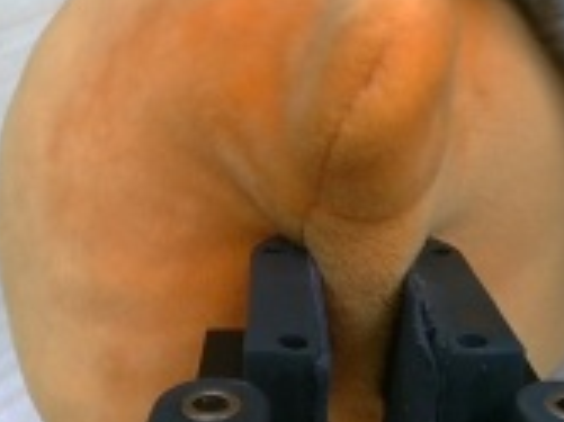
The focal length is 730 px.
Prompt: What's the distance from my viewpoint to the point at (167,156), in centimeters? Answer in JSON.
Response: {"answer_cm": 9.5}

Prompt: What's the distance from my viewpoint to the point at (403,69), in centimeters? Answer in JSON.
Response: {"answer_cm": 8.2}

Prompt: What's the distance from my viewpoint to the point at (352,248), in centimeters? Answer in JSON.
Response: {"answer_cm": 9.2}

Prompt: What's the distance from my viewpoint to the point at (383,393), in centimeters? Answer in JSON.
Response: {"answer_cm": 9.9}

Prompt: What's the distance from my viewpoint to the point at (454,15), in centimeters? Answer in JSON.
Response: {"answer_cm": 8.7}

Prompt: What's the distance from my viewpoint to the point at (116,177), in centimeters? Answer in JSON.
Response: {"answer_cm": 9.8}

